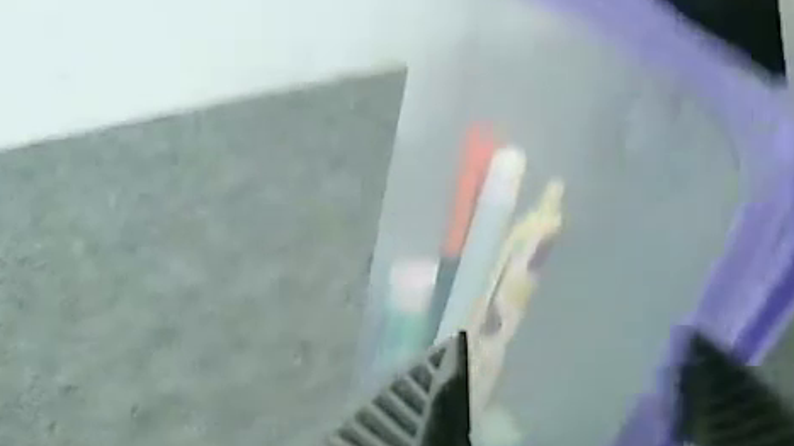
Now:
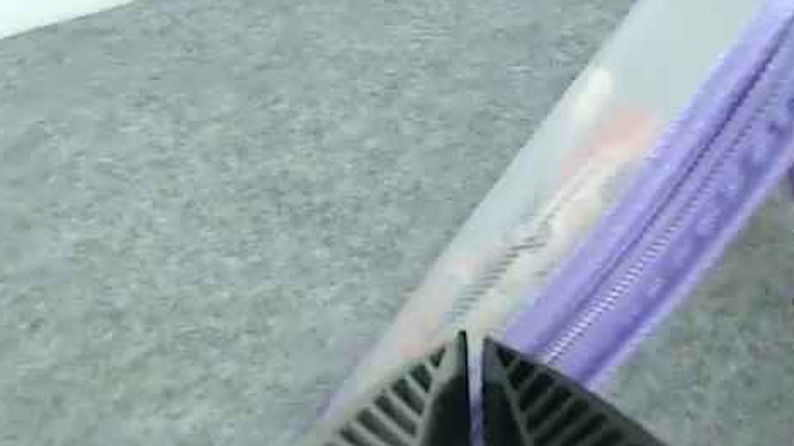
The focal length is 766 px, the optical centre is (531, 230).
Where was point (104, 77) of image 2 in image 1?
[306, 146]
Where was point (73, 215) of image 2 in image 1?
[272, 259]
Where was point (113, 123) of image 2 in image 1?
[310, 185]
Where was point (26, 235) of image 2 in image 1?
[232, 271]
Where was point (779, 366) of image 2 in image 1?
out of view
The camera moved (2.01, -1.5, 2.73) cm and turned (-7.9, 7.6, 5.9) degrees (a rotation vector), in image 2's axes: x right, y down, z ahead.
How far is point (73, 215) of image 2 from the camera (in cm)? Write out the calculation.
Same point in image 1: (272, 259)
Lens distortion: small
Corrected for the turn = (272, 259) rotated by (7.9, -7.6, -5.9) degrees = (151, 185)
Shift in x = 151 − 73 = 78 px
Pixels from centre = 151 − 531 = -380 px
Depth = (focal length × move right − pixels from centre × move ahead) / shift = (766 × 2.01 − (-380) × 2.73) / 78 = (1539.66 − (-1037.4)) / 78 = 2577.06 / 78 = 33.0 cm
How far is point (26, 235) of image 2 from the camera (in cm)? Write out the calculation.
Same point in image 1: (232, 271)
Lens distortion: small
Corrected for the turn = (232, 271) rotated by (7.9, -7.6, -5.9) degrees = (109, 202)
Shift in x = 109 − 26 = 83 px
Pixels from centre = 109 − 531 = -422 px
Depth = (focal length × move right − pixels from centre × move ahead) / shift = (766 × 2.01 − (-422) × 2.73) / 83 = (1539.66 − (-1152.06)) / 83 = 2691.72 / 83 = 32.4 cm
